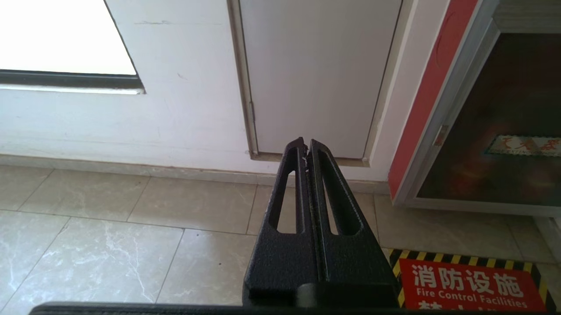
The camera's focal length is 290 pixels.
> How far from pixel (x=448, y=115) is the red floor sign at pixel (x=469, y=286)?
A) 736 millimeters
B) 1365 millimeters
A
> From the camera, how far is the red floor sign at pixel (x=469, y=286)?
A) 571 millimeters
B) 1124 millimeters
B
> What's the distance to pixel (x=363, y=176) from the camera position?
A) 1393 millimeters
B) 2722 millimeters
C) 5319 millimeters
A
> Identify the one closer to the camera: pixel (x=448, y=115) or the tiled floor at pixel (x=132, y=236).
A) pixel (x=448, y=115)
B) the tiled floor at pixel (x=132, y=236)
A
